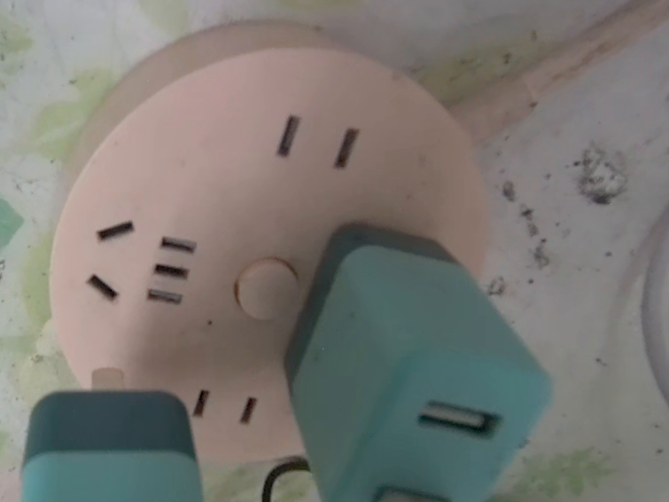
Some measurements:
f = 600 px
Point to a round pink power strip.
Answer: column 263, row 239
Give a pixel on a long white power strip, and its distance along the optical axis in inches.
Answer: No long white power strip in view, so I can't say.
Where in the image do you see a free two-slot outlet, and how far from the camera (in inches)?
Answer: column 223, row 407, 6.0 inches
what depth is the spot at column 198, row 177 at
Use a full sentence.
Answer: The z-distance from the camera to the spot at column 198, row 177 is 4.9 inches.
